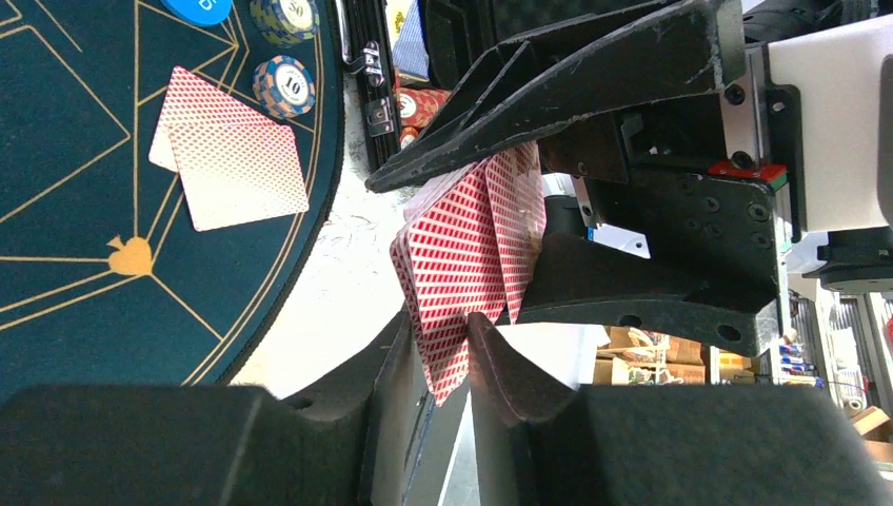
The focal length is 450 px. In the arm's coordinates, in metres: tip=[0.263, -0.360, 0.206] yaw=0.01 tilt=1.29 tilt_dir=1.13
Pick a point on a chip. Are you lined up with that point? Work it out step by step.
Chip: pixel (283, 86)
Going straight down, the gripper lands at: (160, 322)
Gap right in the picture ≈ 0.053 m
Gap up in the picture ≈ 0.162 m
Picture right, in the arm's axes = (cos(yaw), sin(yaw)) = (cos(0.01), sin(0.01)) = (1.000, 0.010)
Picture up, in the arm's axes = (-sin(yaw), cos(yaw)) = (-0.010, 1.000)
Move = gap right × picture right + gap up × picture up = 0.053 × (1.000, 0.010) + 0.162 × (-0.010, 1.000) = (0.051, 0.163) m
Target = tip + move = (0.263, -0.360) + (0.051, 0.163) = (0.314, -0.197) m
Length of the move = √(0.051² + 0.163²) = 0.171 m
Lined up (within 0.02 m)? 0.171 ≥ 0.02, so no
